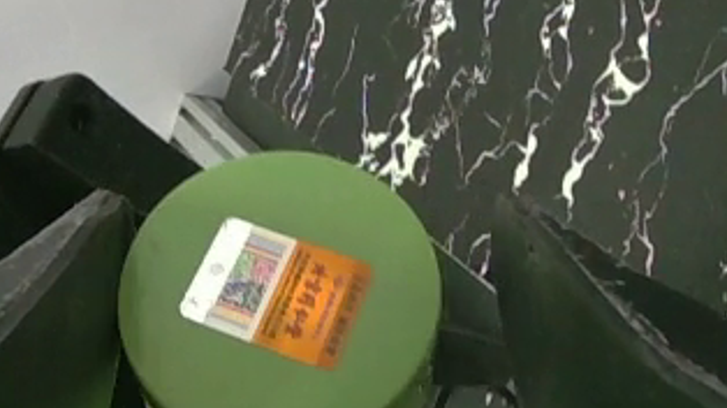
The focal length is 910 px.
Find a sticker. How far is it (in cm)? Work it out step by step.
Location: (276, 290)
Opposite edges: (201, 262), (353, 320)
Size in pixels = √((353 - 201)² + (320 - 262)²) = 163 px
Actual size ≈ 2.5 cm
Depth = focal length × actual size / size in pixels = 910 × 2.5 / 163 = 14.0 cm
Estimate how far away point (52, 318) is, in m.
0.106
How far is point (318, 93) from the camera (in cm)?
65.2
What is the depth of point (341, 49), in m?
0.636
